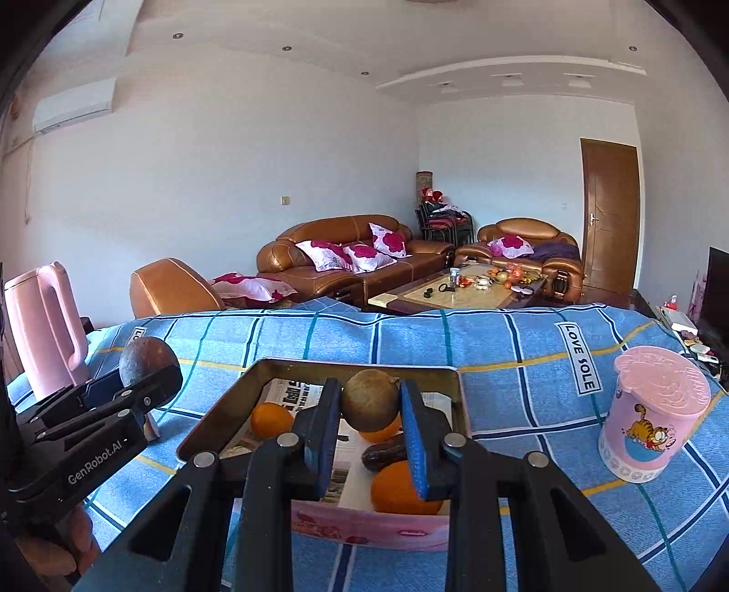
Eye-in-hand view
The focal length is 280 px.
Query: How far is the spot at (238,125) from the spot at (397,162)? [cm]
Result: 246.5 cm
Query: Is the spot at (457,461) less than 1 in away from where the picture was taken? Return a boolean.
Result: False
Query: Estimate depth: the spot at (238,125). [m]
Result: 1.979 m
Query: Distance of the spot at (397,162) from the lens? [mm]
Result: 3737 mm
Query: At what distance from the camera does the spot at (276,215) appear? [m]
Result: 2.541 m
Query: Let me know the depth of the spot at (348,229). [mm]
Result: 2912 mm
